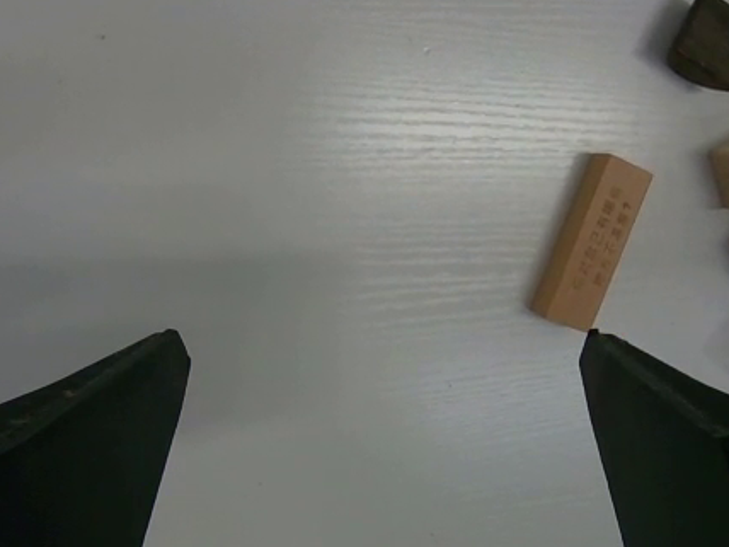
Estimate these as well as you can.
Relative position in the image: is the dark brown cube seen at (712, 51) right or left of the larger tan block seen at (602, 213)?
Right

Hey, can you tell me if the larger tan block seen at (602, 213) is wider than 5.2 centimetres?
No

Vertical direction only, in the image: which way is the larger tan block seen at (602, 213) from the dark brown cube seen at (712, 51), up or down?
Down

